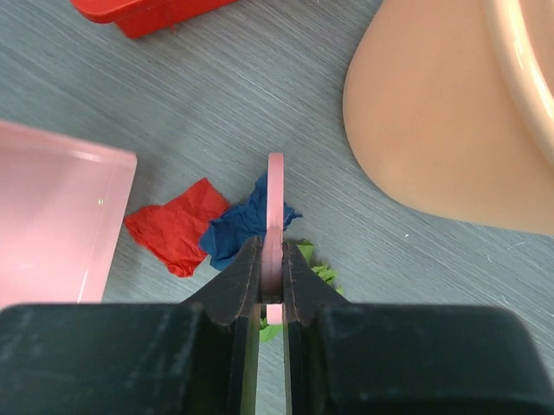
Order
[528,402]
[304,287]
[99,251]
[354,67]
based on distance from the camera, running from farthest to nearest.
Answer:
1. [99,251]
2. [354,67]
3. [304,287]
4. [528,402]

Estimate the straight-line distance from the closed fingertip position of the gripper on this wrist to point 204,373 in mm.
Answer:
101

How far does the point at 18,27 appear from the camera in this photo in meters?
0.306

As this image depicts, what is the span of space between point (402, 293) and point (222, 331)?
1.110ft

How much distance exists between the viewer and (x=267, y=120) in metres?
0.329

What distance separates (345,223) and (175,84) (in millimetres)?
213

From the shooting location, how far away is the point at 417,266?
1.140ft

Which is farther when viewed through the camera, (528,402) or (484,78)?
(484,78)

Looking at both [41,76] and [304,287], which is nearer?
[304,287]

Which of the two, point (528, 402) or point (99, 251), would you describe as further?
point (99, 251)

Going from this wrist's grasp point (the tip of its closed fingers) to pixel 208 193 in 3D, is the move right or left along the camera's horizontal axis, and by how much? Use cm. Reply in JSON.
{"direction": "left", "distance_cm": 6.4}

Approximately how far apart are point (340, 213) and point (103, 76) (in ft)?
0.855

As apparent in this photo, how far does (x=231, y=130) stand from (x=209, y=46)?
83mm

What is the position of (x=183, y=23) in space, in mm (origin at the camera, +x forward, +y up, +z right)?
(319, 174, -90)

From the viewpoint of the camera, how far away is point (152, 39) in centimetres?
31.7

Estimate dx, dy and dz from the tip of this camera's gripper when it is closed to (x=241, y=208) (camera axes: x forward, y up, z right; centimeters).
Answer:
(16.8, 1.6, -3.2)

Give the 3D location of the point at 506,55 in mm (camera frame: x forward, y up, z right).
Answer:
(106, 48, 73)

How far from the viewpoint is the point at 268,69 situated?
0.328 metres

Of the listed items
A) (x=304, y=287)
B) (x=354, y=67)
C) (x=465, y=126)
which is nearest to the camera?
(x=304, y=287)

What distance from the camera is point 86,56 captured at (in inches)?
12.29

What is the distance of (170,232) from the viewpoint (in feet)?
1.029

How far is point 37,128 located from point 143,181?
10.7 cm

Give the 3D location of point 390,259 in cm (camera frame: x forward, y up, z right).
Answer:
(34.5, -5.4, 11.5)

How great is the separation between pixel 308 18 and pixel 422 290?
0.977 ft

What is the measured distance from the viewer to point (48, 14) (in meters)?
0.308

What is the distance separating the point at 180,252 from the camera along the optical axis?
314mm

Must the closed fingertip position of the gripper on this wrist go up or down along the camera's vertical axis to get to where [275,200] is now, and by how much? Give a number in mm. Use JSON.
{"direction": "up", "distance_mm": 21}
